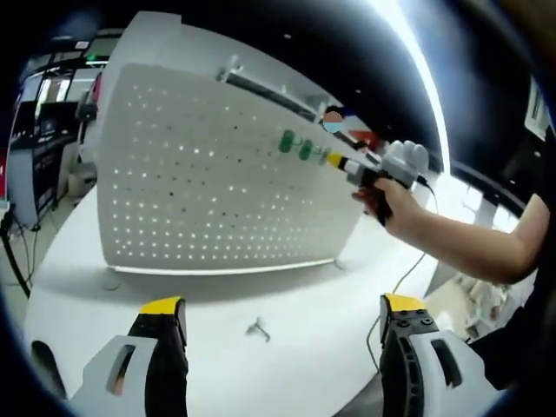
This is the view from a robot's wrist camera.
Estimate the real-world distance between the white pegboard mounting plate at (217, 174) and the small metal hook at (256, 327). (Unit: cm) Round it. Approx. 28 cm.
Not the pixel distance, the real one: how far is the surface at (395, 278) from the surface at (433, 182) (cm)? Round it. Approx. 513 cm.
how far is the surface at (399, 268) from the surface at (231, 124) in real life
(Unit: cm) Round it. Approx. 98 cm.
